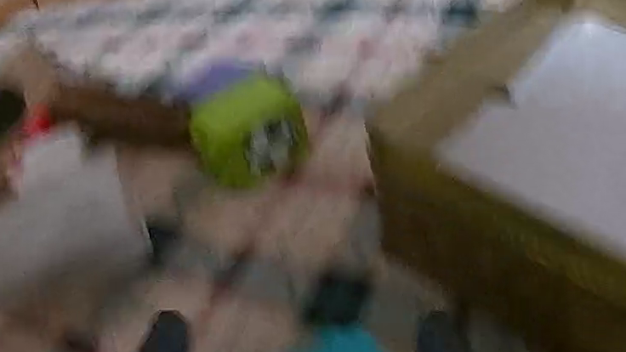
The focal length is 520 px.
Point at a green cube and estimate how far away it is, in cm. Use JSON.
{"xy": [249, 133], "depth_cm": 21.1}
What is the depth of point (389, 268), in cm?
18.1
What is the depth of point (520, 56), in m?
0.228
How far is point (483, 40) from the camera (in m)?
0.200
